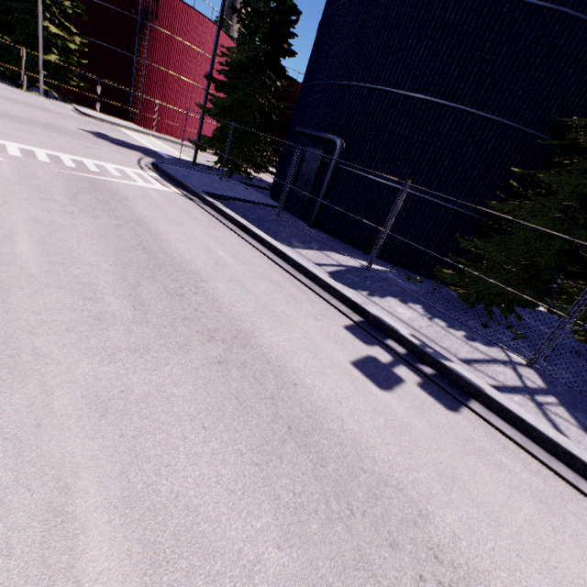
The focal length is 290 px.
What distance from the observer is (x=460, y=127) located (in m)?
10.6

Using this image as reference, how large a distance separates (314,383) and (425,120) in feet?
36.9

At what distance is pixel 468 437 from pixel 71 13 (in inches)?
1642

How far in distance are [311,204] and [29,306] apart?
1221 centimetres

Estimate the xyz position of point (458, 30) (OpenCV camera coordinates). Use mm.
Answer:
(5583, -8911, 9953)

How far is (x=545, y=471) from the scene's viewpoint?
4277 millimetres

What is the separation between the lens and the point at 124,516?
7.27ft

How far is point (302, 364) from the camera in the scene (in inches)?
181

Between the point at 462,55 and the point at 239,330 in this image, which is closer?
the point at 239,330

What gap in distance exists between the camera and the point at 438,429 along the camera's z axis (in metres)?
4.32

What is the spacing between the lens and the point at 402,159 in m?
11.6

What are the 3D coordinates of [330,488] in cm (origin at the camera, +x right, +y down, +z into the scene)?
(37, 197, 296)

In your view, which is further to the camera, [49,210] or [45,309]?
[49,210]

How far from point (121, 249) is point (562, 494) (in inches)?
326

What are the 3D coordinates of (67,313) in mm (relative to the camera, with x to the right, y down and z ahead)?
(-2995, 261, 3889)

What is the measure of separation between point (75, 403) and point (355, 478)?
2.95 meters

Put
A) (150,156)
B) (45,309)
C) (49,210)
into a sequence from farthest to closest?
(150,156), (49,210), (45,309)

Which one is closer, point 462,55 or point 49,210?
point 49,210

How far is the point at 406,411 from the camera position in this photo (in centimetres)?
444

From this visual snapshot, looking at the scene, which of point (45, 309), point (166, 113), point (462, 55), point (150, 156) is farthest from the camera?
point (166, 113)

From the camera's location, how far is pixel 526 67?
9625 millimetres

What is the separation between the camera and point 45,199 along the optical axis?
6898 millimetres

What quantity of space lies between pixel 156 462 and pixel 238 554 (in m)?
1.02
